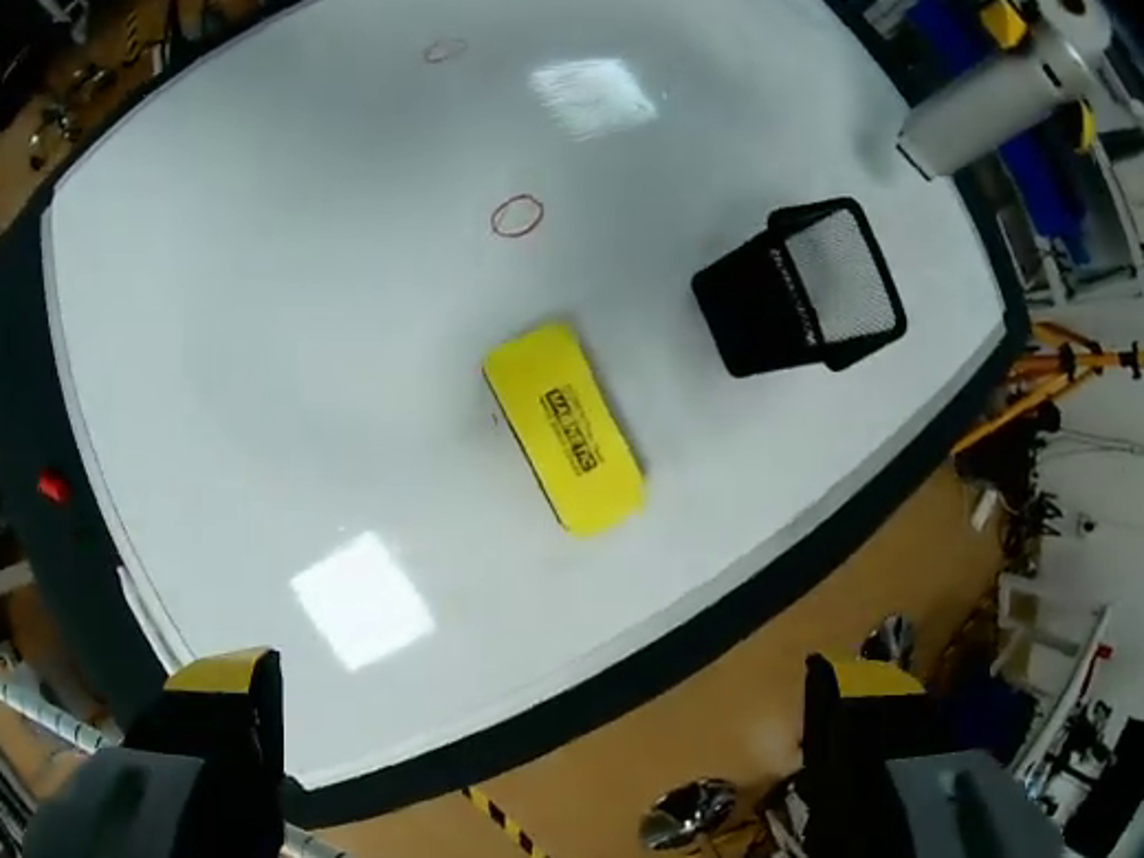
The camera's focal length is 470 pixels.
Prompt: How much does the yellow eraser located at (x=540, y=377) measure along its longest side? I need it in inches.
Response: 4.3 inches.

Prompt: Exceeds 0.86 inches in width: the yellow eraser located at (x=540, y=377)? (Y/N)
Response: Y.

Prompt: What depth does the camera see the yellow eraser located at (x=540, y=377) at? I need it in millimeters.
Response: 236 millimeters.

